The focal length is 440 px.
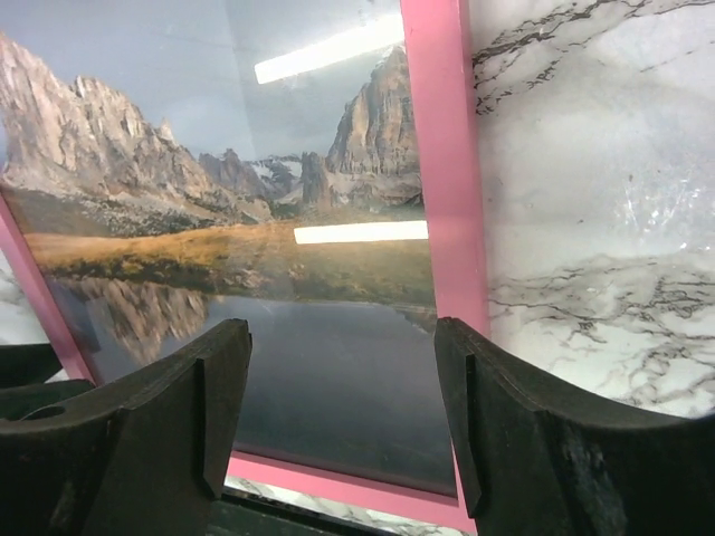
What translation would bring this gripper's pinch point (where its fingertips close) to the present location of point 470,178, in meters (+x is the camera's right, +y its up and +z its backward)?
(0.049, 0.056, -0.023)

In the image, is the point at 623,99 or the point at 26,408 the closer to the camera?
the point at 623,99

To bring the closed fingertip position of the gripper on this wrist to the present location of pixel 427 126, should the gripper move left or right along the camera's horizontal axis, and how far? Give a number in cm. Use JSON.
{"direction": "right", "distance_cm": 3.2}

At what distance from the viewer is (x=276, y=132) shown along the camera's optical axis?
0.21 metres

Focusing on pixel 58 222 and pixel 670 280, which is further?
pixel 58 222

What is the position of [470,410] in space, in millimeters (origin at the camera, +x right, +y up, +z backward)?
(27, -34, -107)

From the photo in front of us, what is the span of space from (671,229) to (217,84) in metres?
0.21

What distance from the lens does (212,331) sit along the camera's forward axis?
5.05 inches

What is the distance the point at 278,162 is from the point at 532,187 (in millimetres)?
119

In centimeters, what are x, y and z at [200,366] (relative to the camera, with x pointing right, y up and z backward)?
(-3.7, -2.2, -10.2)

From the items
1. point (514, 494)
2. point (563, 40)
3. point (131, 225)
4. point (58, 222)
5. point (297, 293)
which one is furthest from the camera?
point (58, 222)

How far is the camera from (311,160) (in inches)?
8.26

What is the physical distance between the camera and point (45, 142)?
0.27 m

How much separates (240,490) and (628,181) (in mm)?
377

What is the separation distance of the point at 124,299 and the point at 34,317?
0.15 metres

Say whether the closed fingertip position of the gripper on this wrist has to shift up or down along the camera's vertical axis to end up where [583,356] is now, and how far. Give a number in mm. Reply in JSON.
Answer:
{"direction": "down", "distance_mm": 21}

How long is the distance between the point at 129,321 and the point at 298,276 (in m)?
0.15

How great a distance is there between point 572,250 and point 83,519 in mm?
183

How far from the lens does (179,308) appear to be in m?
0.28

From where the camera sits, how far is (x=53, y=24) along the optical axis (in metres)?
0.23

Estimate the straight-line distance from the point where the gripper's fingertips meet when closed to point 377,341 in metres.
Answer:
0.09

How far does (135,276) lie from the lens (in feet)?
0.93

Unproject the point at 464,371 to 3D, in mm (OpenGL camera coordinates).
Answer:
(27, -26, -112)

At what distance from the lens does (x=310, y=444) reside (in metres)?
0.29

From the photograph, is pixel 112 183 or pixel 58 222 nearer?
pixel 112 183

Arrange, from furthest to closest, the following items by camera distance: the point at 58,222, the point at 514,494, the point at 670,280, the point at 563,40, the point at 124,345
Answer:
the point at 124,345, the point at 58,222, the point at 670,280, the point at 563,40, the point at 514,494

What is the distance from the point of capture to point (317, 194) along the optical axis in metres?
0.21
